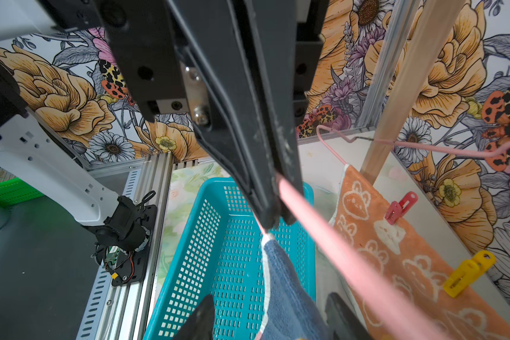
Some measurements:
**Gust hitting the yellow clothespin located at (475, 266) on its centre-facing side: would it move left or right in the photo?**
right

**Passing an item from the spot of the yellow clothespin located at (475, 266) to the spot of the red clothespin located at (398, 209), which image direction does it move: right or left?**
left

